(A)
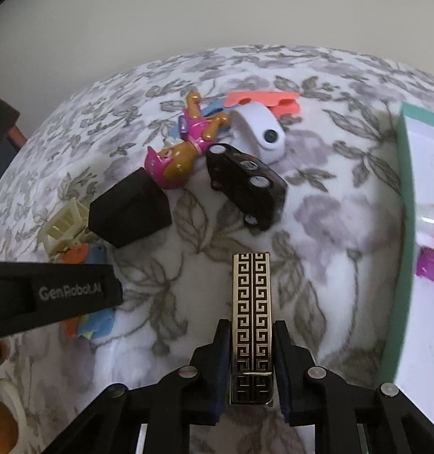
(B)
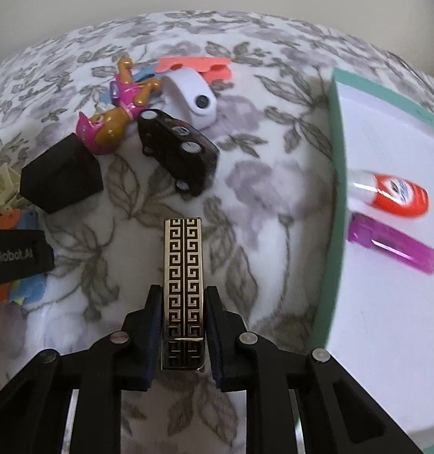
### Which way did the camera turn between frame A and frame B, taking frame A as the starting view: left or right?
right

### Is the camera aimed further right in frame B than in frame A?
yes

